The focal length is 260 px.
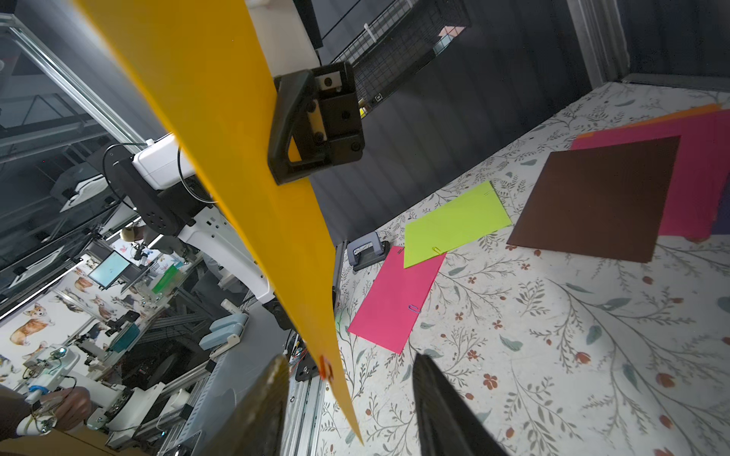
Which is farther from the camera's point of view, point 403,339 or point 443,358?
point 403,339

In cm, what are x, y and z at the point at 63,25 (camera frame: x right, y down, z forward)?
(-67.4, -42.9, 59.1)

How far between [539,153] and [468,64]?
0.246 metres

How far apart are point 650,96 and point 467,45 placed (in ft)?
1.073

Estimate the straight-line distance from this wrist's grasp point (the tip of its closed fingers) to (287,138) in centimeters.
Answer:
11.2

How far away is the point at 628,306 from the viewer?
0.260 meters

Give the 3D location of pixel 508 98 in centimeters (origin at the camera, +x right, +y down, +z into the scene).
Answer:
(36.8, -27.8, 60.6)

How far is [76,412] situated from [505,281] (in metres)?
1.163

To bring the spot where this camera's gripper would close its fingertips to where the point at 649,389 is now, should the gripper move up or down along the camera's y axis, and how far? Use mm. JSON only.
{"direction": "down", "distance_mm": 80}

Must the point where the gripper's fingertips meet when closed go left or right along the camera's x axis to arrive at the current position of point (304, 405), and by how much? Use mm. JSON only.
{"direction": "left", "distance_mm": 87}

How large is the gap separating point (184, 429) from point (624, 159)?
1060 mm

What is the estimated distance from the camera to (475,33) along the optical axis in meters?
0.552

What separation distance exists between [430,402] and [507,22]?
0.710 meters

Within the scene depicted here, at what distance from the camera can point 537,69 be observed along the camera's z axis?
1.880 feet

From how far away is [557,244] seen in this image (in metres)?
0.352

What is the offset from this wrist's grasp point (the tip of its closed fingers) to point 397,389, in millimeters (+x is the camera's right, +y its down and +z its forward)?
(62, 167, 265)

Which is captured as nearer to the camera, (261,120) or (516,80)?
(261,120)

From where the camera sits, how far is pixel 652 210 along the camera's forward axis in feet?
1.000

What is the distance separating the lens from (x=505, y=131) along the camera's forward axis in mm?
641

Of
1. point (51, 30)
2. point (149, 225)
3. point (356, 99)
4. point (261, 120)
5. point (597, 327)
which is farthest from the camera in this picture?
point (51, 30)

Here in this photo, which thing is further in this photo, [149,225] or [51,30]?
[51,30]

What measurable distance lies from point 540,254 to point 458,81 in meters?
0.425

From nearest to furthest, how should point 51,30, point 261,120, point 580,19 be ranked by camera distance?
point 261,120, point 580,19, point 51,30

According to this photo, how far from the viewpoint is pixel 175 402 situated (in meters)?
0.776

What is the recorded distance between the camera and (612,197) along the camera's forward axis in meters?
0.346

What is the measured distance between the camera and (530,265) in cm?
36.0

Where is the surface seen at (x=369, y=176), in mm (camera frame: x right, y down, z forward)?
(45, -125, 730)
